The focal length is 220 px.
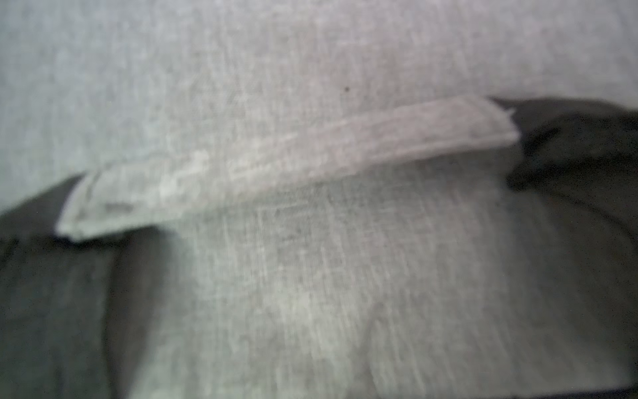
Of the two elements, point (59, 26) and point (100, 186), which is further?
point (59, 26)

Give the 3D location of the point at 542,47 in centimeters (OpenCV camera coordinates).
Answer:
(10.2, -6.3, 10.0)

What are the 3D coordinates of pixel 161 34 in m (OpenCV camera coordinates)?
(-0.069, -0.067, 0.099)

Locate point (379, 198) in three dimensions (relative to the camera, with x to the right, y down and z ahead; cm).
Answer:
(2.6, 0.0, 9.2)

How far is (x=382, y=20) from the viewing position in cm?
10.2

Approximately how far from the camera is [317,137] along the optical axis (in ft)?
0.287

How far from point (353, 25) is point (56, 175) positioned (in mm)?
137

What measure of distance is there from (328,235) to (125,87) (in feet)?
0.347

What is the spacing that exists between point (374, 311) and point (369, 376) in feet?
0.080

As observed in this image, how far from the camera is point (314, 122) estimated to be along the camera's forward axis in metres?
0.092

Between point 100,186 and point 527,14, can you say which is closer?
point 100,186

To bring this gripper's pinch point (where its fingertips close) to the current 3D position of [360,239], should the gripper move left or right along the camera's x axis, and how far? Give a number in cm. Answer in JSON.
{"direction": "right", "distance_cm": 1.8}

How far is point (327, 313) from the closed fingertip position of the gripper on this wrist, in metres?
0.006

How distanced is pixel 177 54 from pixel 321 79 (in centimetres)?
6.4

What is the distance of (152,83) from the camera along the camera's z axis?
9.6cm

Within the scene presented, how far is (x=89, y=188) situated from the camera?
0.264 feet

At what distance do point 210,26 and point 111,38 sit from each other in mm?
45

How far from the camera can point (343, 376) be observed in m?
0.061

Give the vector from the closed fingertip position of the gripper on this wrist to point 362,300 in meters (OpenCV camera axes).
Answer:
(0.019, -0.010, 0.000)

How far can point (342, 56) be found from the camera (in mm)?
98

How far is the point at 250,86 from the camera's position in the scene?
0.313 ft

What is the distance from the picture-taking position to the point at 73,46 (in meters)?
0.100

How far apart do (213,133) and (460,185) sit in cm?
10.4

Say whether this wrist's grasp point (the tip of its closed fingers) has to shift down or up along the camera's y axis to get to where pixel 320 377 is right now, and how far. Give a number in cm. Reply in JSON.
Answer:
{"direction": "down", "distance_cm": 2.0}
